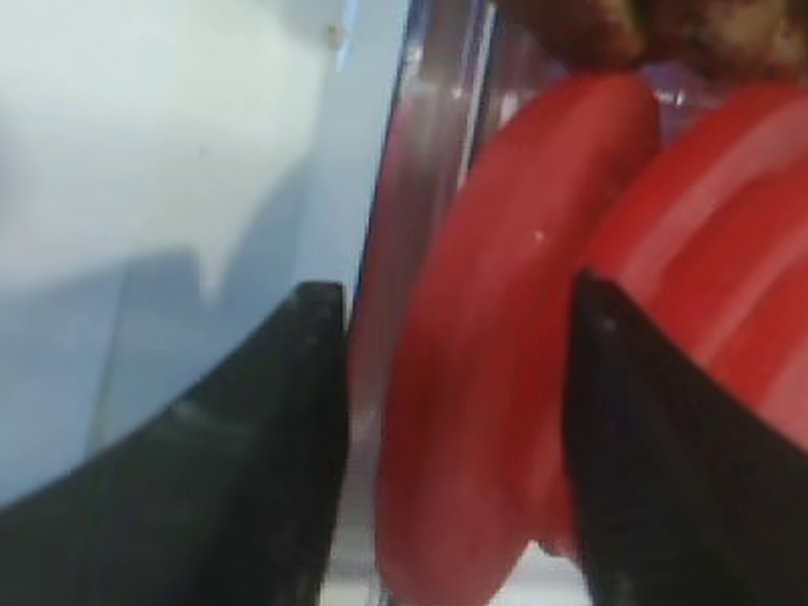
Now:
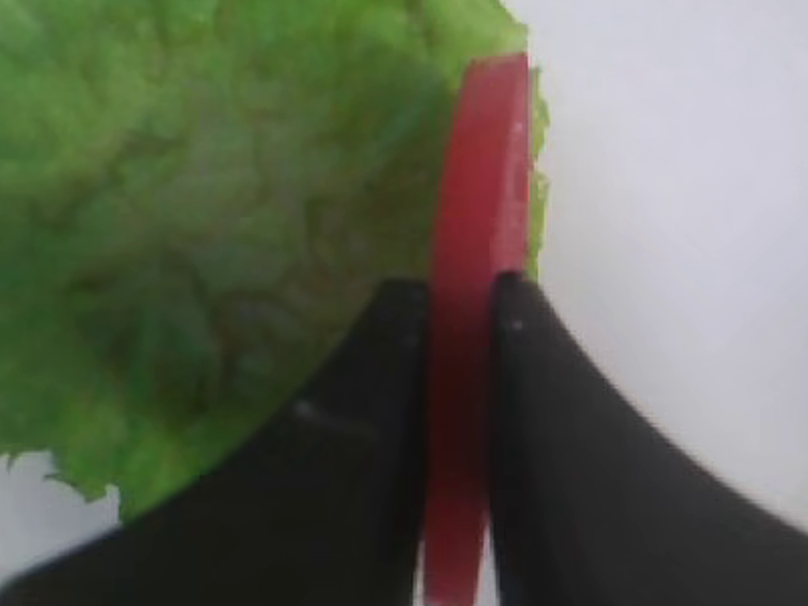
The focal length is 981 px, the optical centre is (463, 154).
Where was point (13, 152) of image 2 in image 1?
out of view
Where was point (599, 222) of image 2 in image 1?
out of view
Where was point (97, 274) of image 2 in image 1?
out of view
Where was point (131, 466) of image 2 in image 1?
out of view
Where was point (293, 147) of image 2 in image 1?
out of view
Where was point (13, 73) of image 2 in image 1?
out of view
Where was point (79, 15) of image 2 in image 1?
out of view
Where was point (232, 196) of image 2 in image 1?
out of view
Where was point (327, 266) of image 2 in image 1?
out of view
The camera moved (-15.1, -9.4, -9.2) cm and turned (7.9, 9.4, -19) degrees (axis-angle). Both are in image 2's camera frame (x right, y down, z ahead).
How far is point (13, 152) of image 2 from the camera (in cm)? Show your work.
In image 1: out of view, so can't triangulate
Depth: about 16.4 cm
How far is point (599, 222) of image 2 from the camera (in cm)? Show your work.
In image 1: out of view, so can't triangulate
Depth: about 21.7 cm
